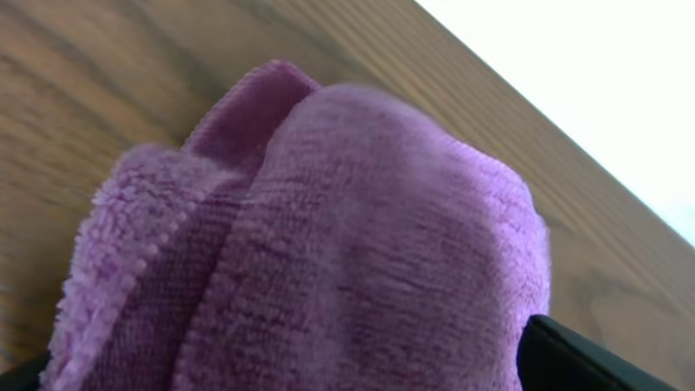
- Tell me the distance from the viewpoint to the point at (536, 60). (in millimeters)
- Roughly 251 mm from the viewpoint.
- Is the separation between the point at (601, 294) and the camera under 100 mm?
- nope
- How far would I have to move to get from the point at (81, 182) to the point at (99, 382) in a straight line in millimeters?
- I'd say 72 mm.
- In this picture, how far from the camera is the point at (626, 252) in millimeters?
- Roughly 273 mm.
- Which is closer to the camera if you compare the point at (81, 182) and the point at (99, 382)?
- The point at (99, 382).
